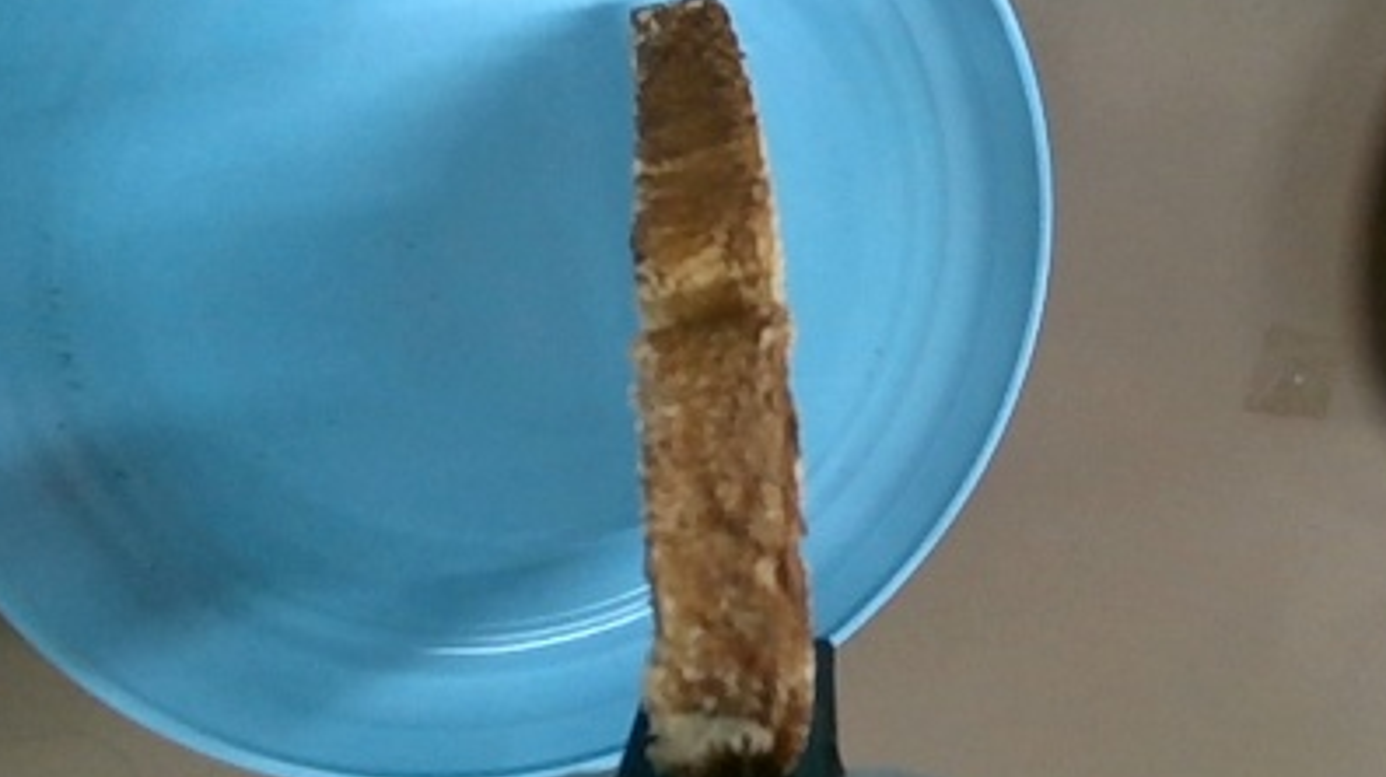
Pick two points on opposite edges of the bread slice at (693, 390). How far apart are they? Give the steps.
Physical size ≈ 1.4 cm
Edges: (639, 392), (789, 387)
Size in the image = √((789 − 639)² + (392 − 387)²) = 150 px
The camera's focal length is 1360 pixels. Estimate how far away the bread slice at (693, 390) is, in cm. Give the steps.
Distance = focal length × physical size ÷ size in the image = 1360 × 1.4 ÷ 150 = 12.7 cm
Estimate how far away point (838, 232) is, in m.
0.28
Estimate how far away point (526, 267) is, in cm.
25.2
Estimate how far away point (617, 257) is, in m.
0.26
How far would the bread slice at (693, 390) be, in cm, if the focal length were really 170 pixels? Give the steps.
Distance = focal length × physical size ÷ size in the image = 170 × 1.4 ÷ 150 = 1.6 cm
